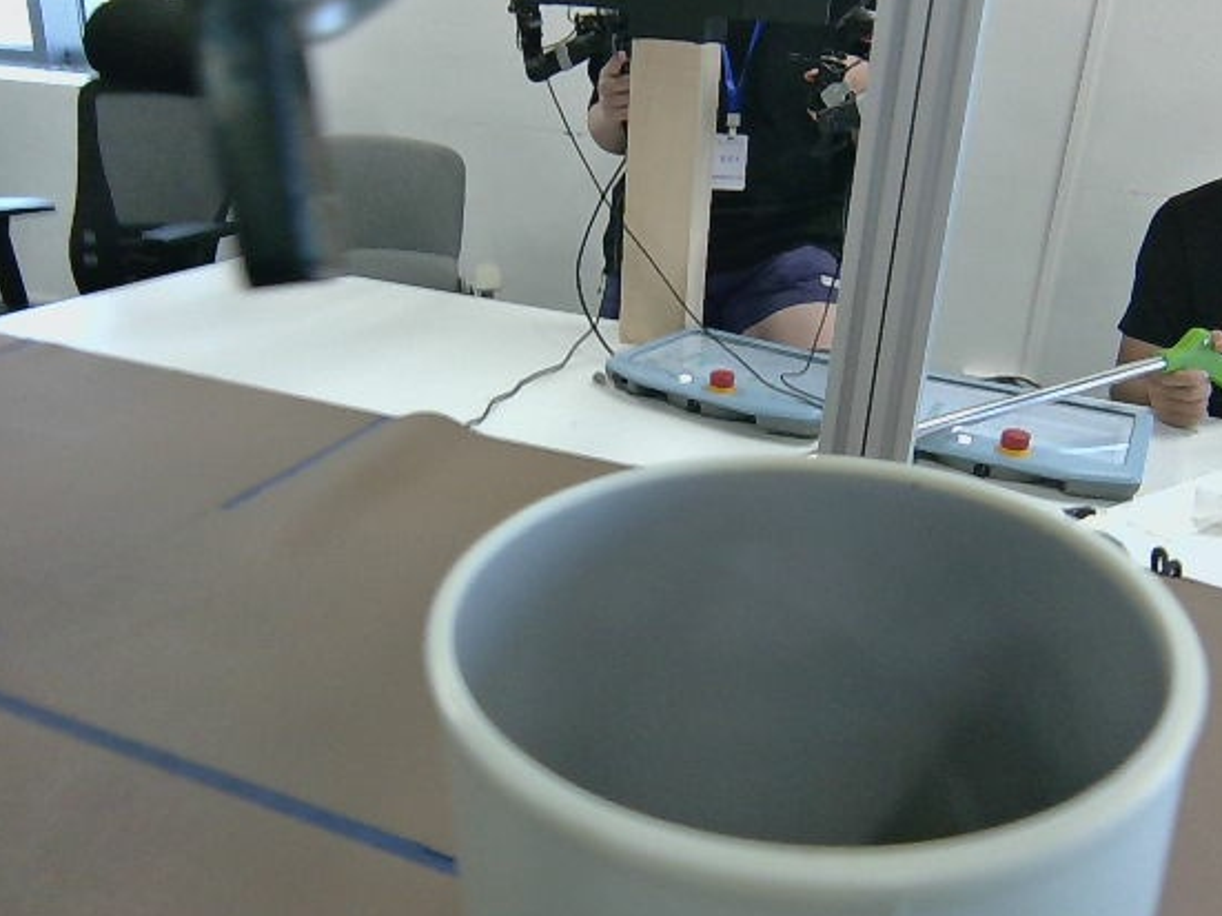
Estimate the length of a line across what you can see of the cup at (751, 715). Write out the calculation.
Actual size ≈ 11.9 cm
Edge pixels: (440, 715), (1205, 715)
Size in pixels = 1205 - 440 = 765 px
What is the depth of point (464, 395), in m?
1.199
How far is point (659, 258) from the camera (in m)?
1.370
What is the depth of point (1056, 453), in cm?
106.1
